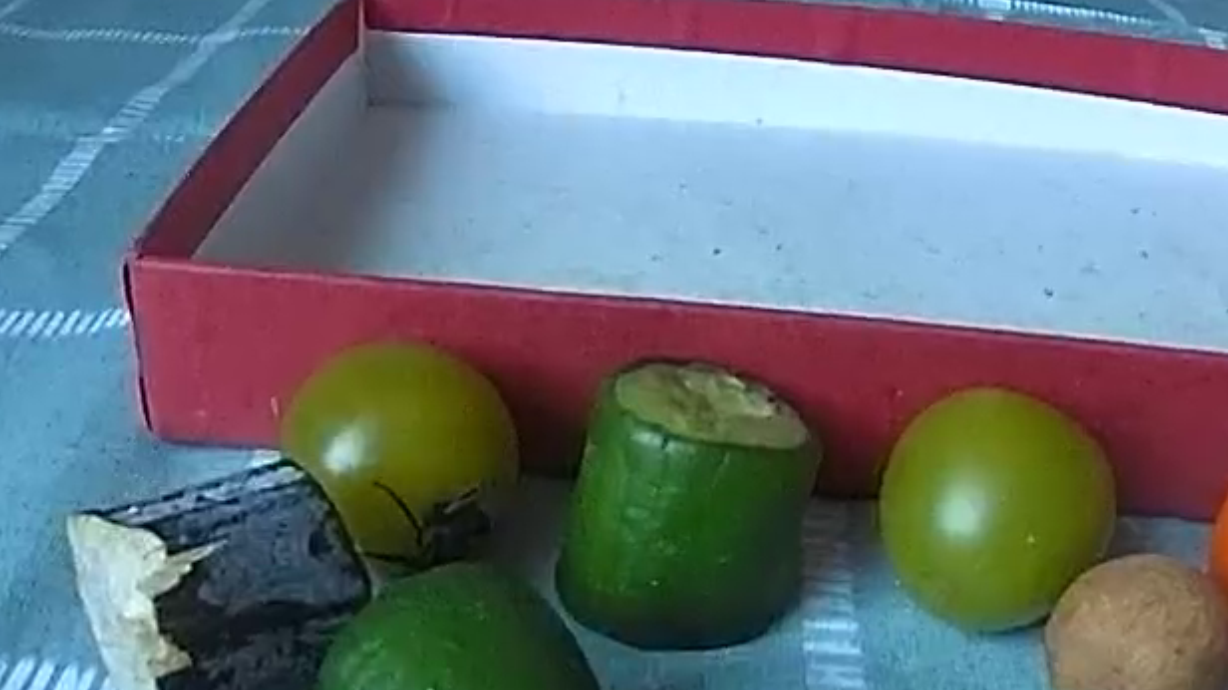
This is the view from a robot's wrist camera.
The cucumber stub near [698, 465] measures 3.1 cm across.
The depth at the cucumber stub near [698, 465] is 19.6 cm.
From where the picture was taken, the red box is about 33.6 cm away.
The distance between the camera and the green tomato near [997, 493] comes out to 19.7 cm.
